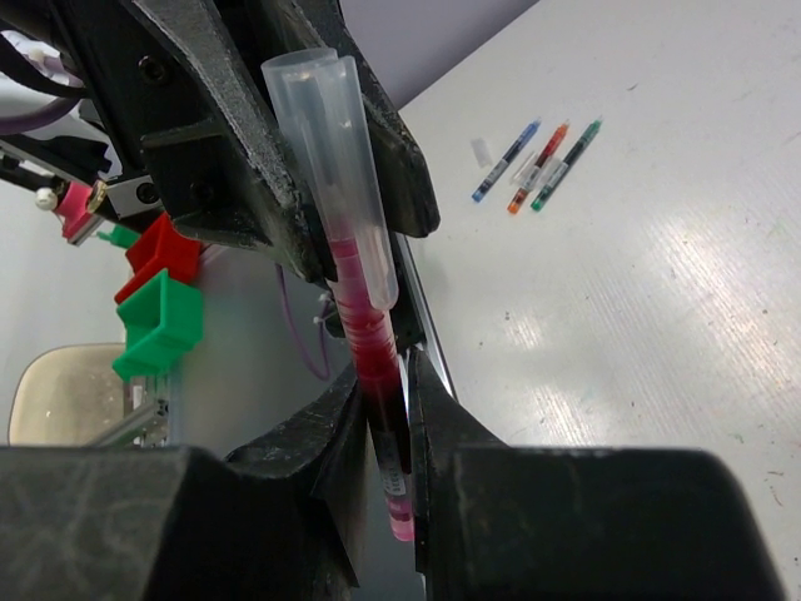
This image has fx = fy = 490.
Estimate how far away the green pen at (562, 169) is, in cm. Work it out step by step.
Physical span ≈ 12.3 cm
Edges: (533, 209), (600, 118)
Apparent span = √((600 - 533)² + (209 - 118)²) = 113 px
Distance from the camera = focal length × physical span / apparent span = 490 × 12.3 / 113 = 53.3 cm
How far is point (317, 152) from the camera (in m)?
0.072
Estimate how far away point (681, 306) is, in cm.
42.6
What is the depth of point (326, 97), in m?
0.070
